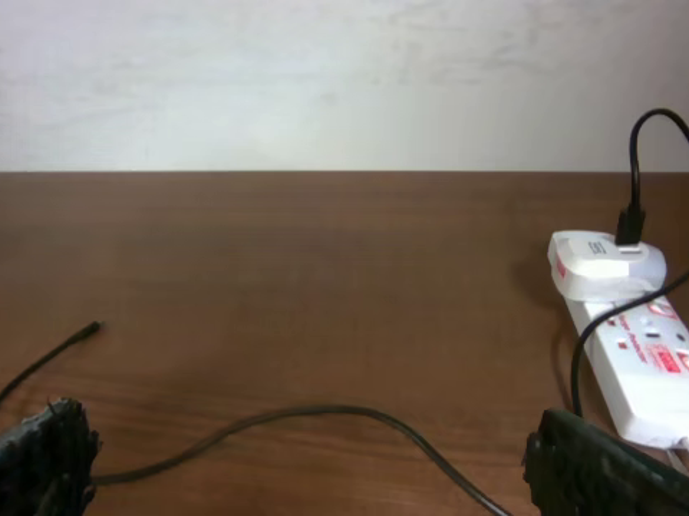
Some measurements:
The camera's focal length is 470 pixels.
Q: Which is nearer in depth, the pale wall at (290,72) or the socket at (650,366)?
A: The socket.
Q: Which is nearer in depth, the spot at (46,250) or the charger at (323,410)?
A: The charger at (323,410).
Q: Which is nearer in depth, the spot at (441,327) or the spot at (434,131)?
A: The spot at (441,327).
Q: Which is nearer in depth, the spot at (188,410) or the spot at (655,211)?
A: The spot at (188,410).
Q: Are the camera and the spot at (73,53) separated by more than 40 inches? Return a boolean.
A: False
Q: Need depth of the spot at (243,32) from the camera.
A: About 21.4 inches.
